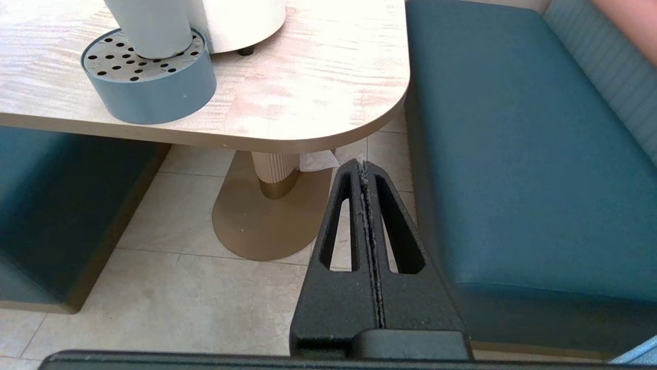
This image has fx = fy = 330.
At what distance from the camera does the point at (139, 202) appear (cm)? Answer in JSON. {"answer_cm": 113.5}
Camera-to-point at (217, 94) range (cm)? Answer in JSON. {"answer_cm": 37.4}
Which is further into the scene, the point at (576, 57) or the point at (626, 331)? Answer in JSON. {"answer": "point at (576, 57)"}
